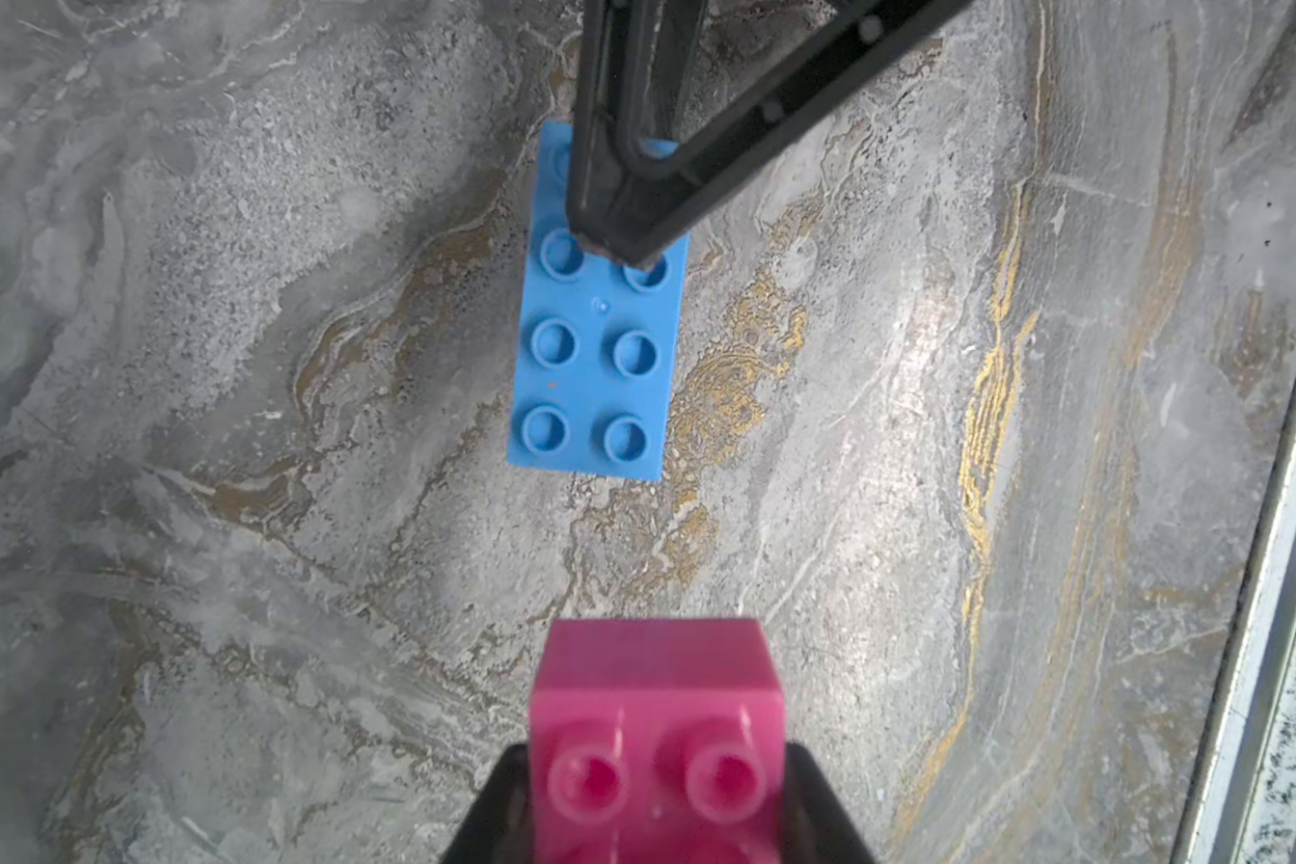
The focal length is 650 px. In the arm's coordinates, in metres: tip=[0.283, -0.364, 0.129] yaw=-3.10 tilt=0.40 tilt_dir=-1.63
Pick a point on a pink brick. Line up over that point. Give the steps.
Pink brick: pixel (657, 752)
Spot straight below the gripper: (663, 783)
Error right in the picture ≈ -0.001 m
Error up in the picture ≈ 0.012 m
Picture right, in the arm's axes = (cos(yaw), sin(yaw)) = (cos(-3.10), sin(-3.10)) = (-0.999, -0.042)
Picture up, in the arm's axes = (-sin(yaw), cos(yaw)) = (0.042, -0.999)
Move = error right * picture right + error up * picture up = -0.001 * (-0.999, -0.042) + 0.012 * (0.042, -0.999) = (0.002, -0.012) m
Target = tip + move = (0.283, -0.364) + (0.002, -0.012) = (0.285, -0.376) m
Length of the move = sqrt(0.002^2 + (-0.012)^2) = 0.012 m
Already lined up (within 0.02 m)? 0.012 < 0.02, so yes
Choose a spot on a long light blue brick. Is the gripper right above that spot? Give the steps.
Long light blue brick: pixel (598, 359)
Spot straight below the gripper: (663, 783)
Error right in the picture ≈ -0.011 m
Error up in the picture ≈ 0.058 m
Picture right, in the arm's axes = (cos(yaw), sin(yaw)) = (cos(-3.10), sin(-3.10)) = (-0.999, -0.042)
Picture up, in the arm's axes = (-sin(yaw), cos(yaw)) = (0.042, -0.999)
Move = error right * picture right + error up * picture up = -0.011 * (-0.999, -0.042) + 0.058 * (0.042, -0.999) = (0.013, -0.057) m
Target = tip + move = (0.283, -0.364) + (0.013, -0.057) = (0.296, -0.421) m
Length of the move = sqrt(0.013^2 + (-0.057)^2) = 0.058 m
Lined up (within 0.02 m)? 0.058 >= 0.02, so no
